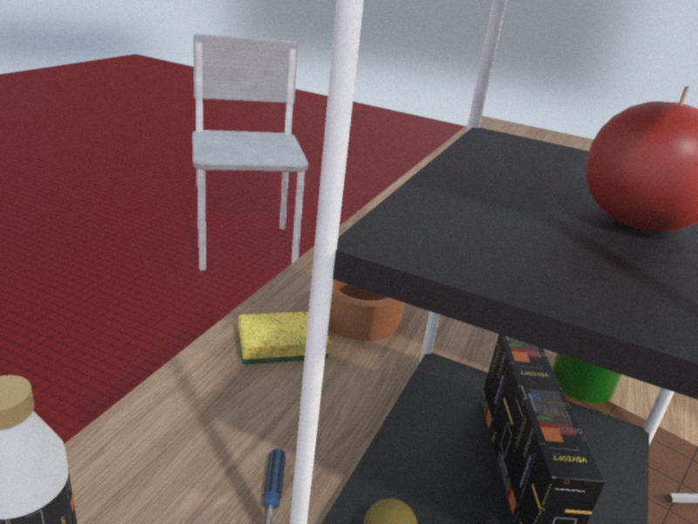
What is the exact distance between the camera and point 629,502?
50.7cm

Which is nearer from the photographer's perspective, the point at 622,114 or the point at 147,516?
the point at 622,114

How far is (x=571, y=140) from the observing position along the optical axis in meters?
1.614

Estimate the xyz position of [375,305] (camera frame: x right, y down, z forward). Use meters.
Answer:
(0.030, 0.049, 0.682)

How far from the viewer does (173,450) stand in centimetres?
52.7

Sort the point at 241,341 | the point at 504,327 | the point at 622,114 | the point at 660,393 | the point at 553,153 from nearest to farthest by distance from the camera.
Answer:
the point at 504,327, the point at 622,114, the point at 553,153, the point at 660,393, the point at 241,341

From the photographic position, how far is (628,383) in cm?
68.3

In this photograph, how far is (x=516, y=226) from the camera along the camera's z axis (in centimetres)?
35.1

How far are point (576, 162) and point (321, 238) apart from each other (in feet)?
0.918

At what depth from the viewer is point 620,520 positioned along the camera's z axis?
490 mm

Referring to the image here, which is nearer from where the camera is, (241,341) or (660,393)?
(660,393)

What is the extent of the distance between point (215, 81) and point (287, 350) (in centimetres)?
206.9

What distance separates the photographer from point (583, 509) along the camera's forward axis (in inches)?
16.87

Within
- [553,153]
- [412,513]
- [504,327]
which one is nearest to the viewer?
[504,327]

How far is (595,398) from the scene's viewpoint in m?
0.641

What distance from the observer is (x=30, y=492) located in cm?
33.8

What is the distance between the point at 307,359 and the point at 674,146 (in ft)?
0.754

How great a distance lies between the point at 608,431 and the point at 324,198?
1.455ft

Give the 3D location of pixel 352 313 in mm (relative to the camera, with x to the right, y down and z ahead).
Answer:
(4, 58, 685)

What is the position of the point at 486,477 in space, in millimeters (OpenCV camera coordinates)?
(118, 185, 515)

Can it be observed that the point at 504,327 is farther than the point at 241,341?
No

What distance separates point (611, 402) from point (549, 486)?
0.902 ft

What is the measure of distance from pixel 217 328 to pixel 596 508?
426mm
